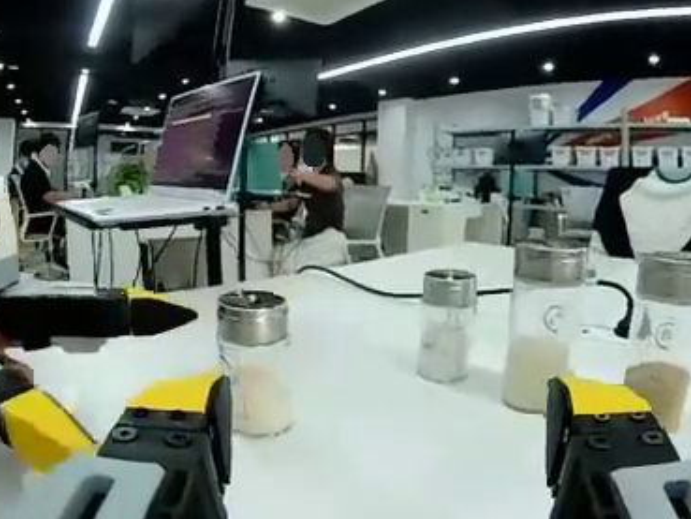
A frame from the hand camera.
At what distance from the camera does pixel (660, 310) appear? 175 mm
What distance is pixel (188, 478) from the camera at? 61 mm
Is it pixel (485, 263) or pixel (525, 60) that's farther from the camera? Pixel (525, 60)
Would pixel (517, 6) be farther from the viewpoint than pixel (180, 147)? Yes
How far into the scene is pixel (276, 386), counting from the camera? 234 mm
